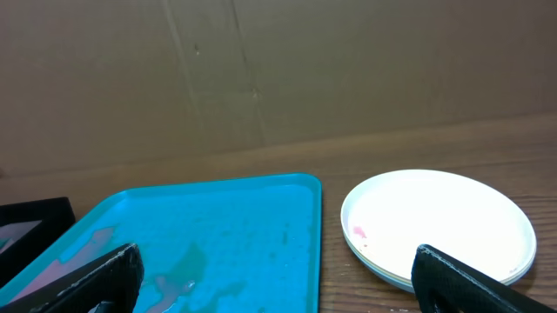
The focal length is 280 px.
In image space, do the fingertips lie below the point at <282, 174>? Yes.
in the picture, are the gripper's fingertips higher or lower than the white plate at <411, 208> In the picture, the gripper's fingertips appear lower than the white plate at <411, 208>.
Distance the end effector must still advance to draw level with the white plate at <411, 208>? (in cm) 22.6 cm or so.
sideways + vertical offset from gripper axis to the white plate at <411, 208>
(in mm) The gripper should go 170 mm to the right and 137 mm down.
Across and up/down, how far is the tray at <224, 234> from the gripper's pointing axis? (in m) Aligning the claw with the tray at <224, 234> in gripper coordinates takes 0.073 m to the left and 0.192 m down.
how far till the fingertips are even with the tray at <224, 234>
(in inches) The tray at <224, 234> is 9.4 in ahead.
